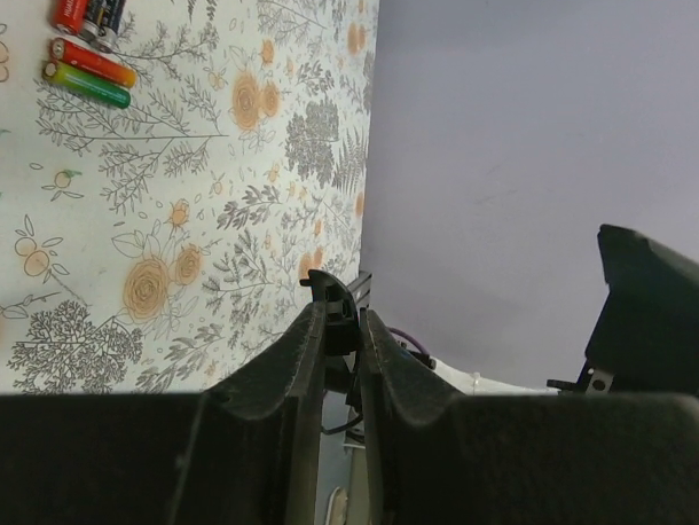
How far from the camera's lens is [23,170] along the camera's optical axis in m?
0.196

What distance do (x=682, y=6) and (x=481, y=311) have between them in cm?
50.7

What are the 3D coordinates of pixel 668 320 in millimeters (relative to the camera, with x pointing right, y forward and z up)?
(153, 215, -28)

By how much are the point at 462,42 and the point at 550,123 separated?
18.2 cm

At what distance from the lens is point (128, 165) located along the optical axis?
0.253 metres

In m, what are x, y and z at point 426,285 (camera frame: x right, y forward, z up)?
(0.135, 0.784, -0.041)

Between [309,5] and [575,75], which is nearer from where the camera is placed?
[309,5]

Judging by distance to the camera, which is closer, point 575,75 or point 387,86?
point 575,75

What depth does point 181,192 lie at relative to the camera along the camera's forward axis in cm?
30.1

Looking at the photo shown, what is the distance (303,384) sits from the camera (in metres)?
0.084

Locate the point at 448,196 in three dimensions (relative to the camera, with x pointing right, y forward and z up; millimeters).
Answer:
(163, 739, 108)

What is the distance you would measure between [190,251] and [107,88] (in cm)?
12.7

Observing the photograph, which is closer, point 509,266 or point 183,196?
point 183,196

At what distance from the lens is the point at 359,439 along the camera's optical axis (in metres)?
0.854

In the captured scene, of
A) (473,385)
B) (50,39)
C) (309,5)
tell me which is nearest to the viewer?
(50,39)

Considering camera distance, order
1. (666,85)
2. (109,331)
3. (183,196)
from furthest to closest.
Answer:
(666,85) → (183,196) → (109,331)

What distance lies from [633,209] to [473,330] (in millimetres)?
307

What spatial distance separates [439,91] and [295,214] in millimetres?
375

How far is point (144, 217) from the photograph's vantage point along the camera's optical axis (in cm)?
27.2

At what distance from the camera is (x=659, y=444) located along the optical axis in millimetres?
32

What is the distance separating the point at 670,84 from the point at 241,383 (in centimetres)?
76.0

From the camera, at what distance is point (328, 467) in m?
0.749

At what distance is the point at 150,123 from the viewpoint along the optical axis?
26.5cm
